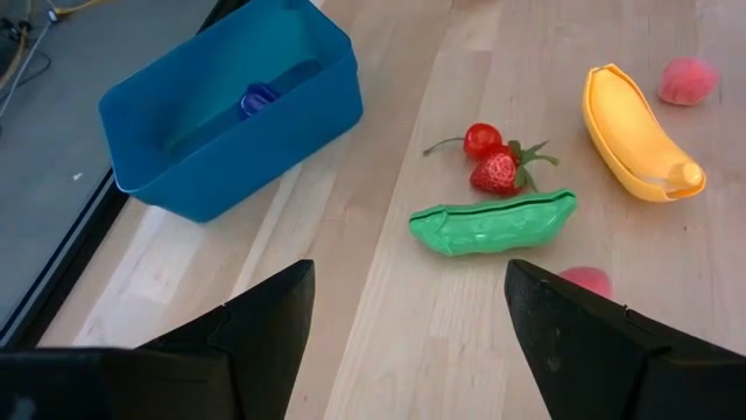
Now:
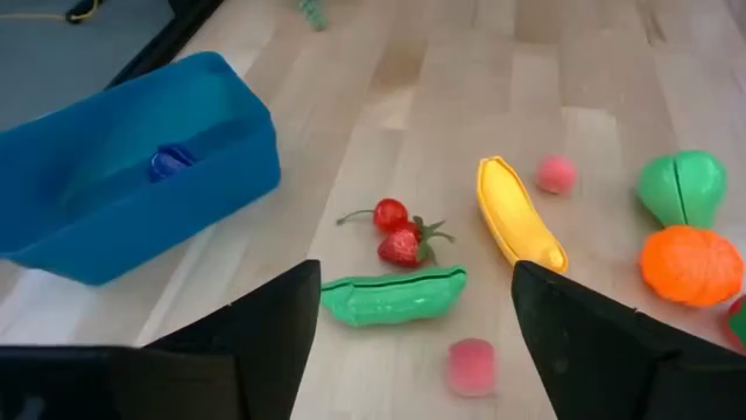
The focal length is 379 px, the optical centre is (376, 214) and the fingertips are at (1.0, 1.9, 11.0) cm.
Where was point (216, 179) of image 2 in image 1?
[301, 112]
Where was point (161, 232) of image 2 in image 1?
[254, 170]
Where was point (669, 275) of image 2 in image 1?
out of view
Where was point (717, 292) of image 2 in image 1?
out of view
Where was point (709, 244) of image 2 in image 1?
out of view
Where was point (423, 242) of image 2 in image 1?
[521, 166]
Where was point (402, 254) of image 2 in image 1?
[498, 180]
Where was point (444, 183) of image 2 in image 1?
[543, 103]
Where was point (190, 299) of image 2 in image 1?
[284, 235]
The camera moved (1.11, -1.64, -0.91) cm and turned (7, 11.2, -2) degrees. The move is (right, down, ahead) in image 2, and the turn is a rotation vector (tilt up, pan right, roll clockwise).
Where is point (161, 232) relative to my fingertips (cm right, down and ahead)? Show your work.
In image 1: (254, 170)
Lens distortion: small
Without the rotation = (254, 170) rotated by (-7, -11.2, 2) degrees = (168, 209)
Parallax in y = 209 - 232 = -23 px
Pixels from centre = 209 - 214 = -5 px
Depth = (focal length * move down - pixels from centre * move ahead) / parallax = (379 * (-1.64) - (-5) * (-0.91)) / (-23) = (-621.56 - 4.55) / (-23) = -626.11 / (-23) = 27.2 cm
Right of the camera ~ -15.5 cm
Down from the camera ~ 1.4 cm
Offset = (right, down, depth) - fingertips = (-15.5, 1.4, 27.2) - (1.0, 1.9, 11.0) = (-16.5, -0.5, 16.2) cm
Between the fingers? no
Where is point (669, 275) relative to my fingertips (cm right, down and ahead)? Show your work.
In image 1: out of view, so can't triangulate
Estimated depth ~ 22.8 cm
Right of the camera ~ 17.9 cm
Down from the camera ~ 3.8 cm
Offset = (right, down, depth) - fingertips = (17.9, 3.8, 22.8) - (1.0, 1.9, 11.0) = (16.9, 1.9, 11.8) cm
Between the fingers? no
